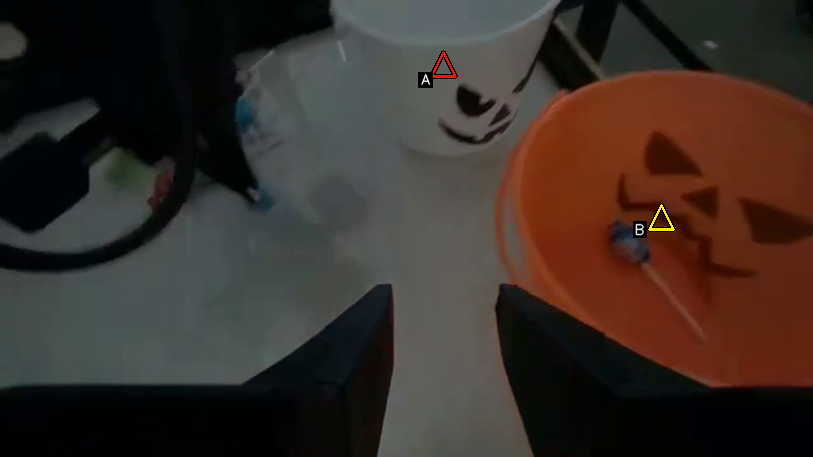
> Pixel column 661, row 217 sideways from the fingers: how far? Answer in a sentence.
The TCP must translate sideways to align with pixel column 661, row 217, by 14.6 centimeters right.
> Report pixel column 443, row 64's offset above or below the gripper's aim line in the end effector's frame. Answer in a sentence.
In tool coordinates, the vertical delta from the gripper's pointing axis to pixel column 443, row 64 is 6.2 centimeters up.
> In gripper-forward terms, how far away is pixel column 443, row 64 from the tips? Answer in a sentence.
The fingertips would draw even with pixel column 443, row 64 after a forward move of 15.5 centimeters.
